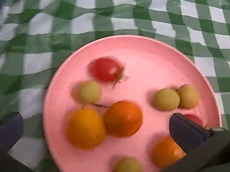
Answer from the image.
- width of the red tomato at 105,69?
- 3.9 cm
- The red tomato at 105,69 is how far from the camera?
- 25.0 cm
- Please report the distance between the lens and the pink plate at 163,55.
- 27.9 cm
